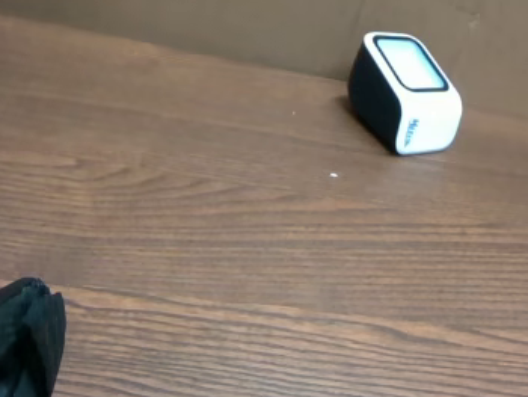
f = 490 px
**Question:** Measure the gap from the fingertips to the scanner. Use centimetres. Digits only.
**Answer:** 41.4

